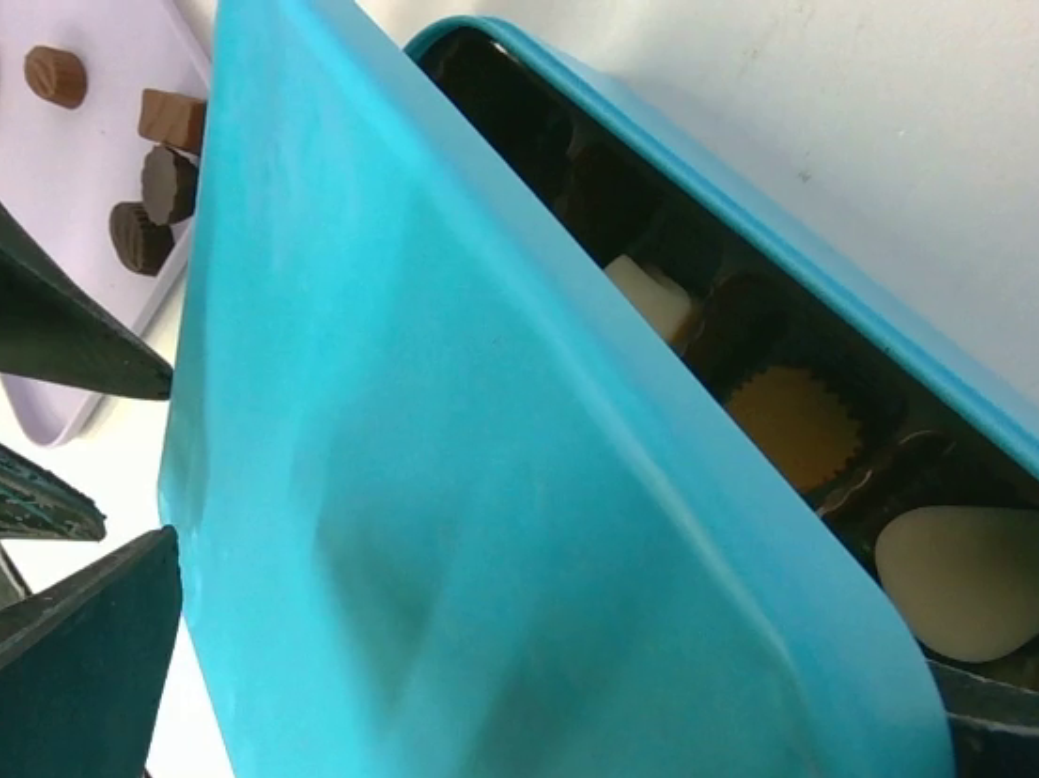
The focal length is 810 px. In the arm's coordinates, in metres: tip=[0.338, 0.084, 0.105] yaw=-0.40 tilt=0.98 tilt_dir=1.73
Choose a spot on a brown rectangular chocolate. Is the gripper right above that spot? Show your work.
Brown rectangular chocolate: at (171, 111)
Where the gripper would land: (400, 545)
Offset right in the picture: about -0.179 m
Offset up in the picture: about 0.132 m
Picture right, in the arm's axes = (cos(yaw), sin(yaw)) = (cos(-0.40), sin(-0.40)) = (0.921, -0.389)
Picture up, in the arm's axes = (-sin(yaw), cos(yaw)) = (0.389, 0.921)
Move = offset right * picture right + offset up * picture up = -0.179 * (0.921, -0.389) + 0.132 * (0.389, 0.921) = (-0.114, 0.191) m
Goal = tip + move = (0.338, 0.084) + (-0.114, 0.191) = (0.224, 0.275) m
Distance to move = sqrt((-0.114)^2 + 0.191^2) = 0.222 m
Lined up (within 0.02 m)? 0.222 >= 0.02, so no
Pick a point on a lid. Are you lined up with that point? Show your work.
Lid: at (564, 671)
Where the gripper would land: (400, 545)
Offset right in the picture: about 0.052 m
Offset up in the picture: about -0.001 m
Picture right, in the arm's axes = (cos(yaw), sin(yaw)) = (cos(-0.40), sin(-0.40)) = (0.921, -0.389)
Picture up, in the arm's axes = (-sin(yaw), cos(yaw)) = (0.389, 0.921)
Move = offset right * picture right + offset up * picture up = 0.052 * (0.921, -0.389) + (-0.001) * (0.389, 0.921) = (0.048, -0.021) m
Goal = tip + move = (0.338, 0.084) + (0.048, -0.021) = (0.386, 0.063) m
Distance to move = sqrt(0.048^2 + (-0.021)^2) = 0.052 m
Lined up (within 0.02 m)? 0.052 >= 0.02, so no
